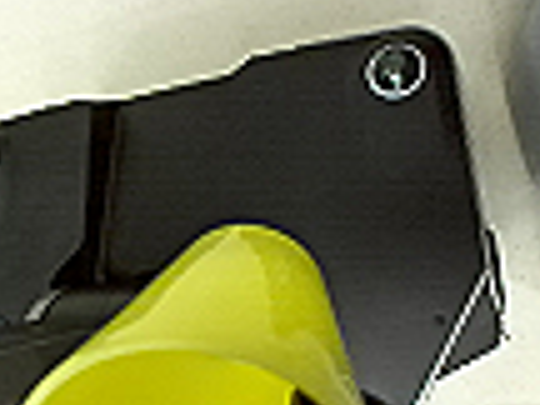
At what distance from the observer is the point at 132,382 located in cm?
11.3

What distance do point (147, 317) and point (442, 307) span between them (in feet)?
1.126

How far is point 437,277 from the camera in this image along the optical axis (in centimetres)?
39.3

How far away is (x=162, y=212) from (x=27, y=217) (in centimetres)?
17.9

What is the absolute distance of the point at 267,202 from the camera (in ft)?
1.485

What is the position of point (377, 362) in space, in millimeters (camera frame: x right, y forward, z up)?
(94, 395, -141)

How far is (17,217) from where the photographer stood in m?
0.570

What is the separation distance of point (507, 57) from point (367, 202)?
387mm

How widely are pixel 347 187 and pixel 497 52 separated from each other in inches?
14.49

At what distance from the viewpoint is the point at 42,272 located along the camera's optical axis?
1.758 ft

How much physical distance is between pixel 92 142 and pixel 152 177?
3.46 inches

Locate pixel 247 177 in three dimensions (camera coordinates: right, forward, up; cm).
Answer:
(-2.3, 46.5, 2.6)

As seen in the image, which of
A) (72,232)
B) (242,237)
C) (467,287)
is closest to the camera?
(242,237)

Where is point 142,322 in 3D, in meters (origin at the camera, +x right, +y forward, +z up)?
(-0.027, 0.096, -0.026)

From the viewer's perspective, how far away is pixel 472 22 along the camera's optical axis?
0.534 metres

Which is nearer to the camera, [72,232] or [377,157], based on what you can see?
[377,157]

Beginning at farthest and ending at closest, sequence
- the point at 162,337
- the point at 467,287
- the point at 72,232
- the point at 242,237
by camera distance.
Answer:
the point at 72,232 → the point at 467,287 → the point at 242,237 → the point at 162,337

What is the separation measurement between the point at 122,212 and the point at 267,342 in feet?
1.625

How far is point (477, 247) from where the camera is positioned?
1.271 feet

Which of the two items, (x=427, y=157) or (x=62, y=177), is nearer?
(x=427, y=157)

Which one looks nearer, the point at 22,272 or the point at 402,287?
the point at 402,287

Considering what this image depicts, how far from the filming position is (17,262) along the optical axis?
1.817 feet

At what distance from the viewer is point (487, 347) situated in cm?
40.0
